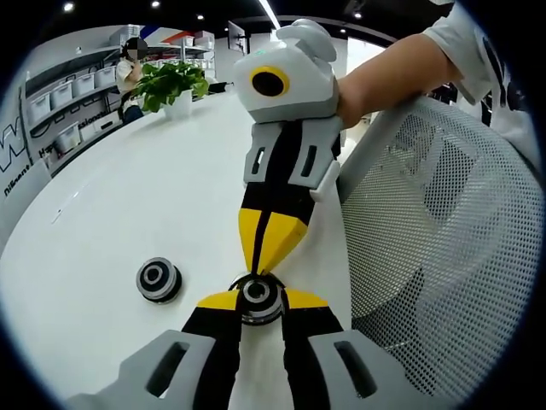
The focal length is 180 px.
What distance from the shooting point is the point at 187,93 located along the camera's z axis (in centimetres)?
62.2

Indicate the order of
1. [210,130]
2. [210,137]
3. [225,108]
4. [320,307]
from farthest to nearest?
[225,108]
[210,130]
[210,137]
[320,307]

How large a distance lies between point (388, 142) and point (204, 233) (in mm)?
272

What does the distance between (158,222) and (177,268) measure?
8.4 cm

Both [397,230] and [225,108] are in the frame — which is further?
[225,108]

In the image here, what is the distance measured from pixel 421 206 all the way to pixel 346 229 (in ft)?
0.35

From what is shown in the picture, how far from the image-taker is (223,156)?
329mm

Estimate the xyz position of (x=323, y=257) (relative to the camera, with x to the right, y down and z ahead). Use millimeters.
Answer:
(53, 49, 169)

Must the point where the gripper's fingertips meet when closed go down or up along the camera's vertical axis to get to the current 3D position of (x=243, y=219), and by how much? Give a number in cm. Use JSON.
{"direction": "up", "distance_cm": 5.0}

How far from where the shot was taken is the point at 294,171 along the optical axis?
0.409 ft

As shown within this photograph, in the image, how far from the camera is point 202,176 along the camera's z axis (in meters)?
0.28

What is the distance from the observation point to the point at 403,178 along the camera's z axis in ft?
0.57

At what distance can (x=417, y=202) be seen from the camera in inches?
5.67

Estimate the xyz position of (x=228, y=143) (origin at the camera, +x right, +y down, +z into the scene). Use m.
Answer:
(-0.094, -0.142, 0.377)

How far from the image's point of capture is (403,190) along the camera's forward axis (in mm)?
168

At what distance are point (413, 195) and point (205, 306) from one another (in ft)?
0.70

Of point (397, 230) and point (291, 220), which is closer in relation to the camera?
point (291, 220)

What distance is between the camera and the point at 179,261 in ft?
0.52

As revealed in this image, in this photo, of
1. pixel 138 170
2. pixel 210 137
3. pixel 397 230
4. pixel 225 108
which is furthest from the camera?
pixel 225 108

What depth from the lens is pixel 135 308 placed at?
11.4 centimetres

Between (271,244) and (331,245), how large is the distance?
89 mm

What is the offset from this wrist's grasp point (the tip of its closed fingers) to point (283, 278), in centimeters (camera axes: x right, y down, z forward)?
(0.8, 0.4, 3.7)

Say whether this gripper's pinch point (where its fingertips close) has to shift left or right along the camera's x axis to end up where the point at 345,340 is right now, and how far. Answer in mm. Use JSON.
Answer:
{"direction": "right", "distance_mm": 25}

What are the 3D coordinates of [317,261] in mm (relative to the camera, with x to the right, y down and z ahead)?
(46, 52, 166)

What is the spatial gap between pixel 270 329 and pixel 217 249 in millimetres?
92

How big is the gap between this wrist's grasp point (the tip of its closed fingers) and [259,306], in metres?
0.02
